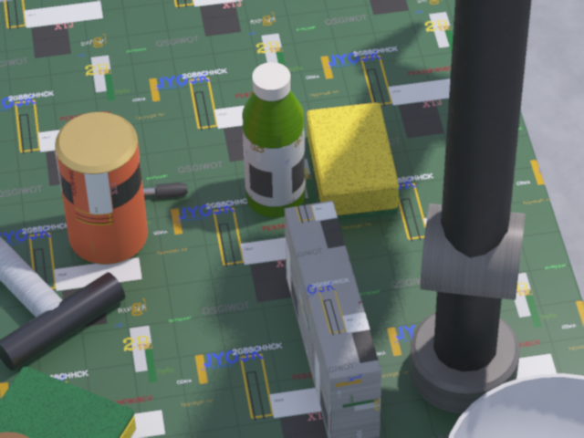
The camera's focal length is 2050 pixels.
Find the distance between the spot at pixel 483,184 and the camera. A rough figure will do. Estimated at 1.4 meters.
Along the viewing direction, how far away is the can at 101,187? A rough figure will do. That's 1.6 meters.
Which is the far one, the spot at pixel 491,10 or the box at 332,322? Farther: the box at 332,322
